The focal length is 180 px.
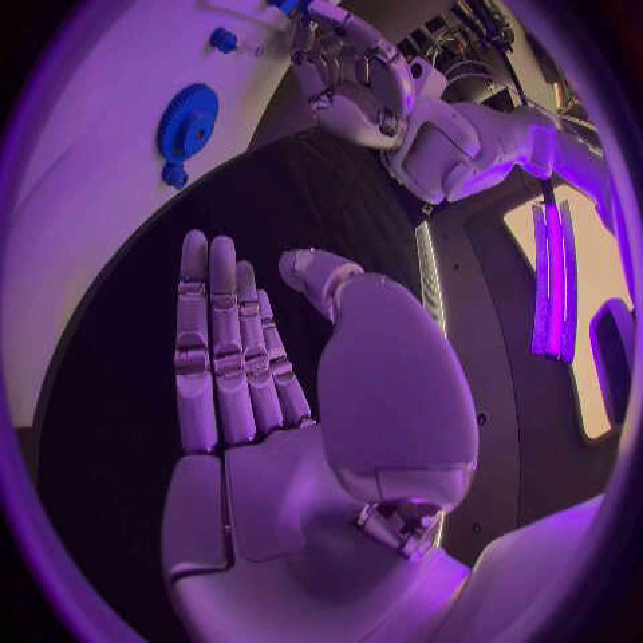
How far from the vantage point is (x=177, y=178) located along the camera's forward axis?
0.120m
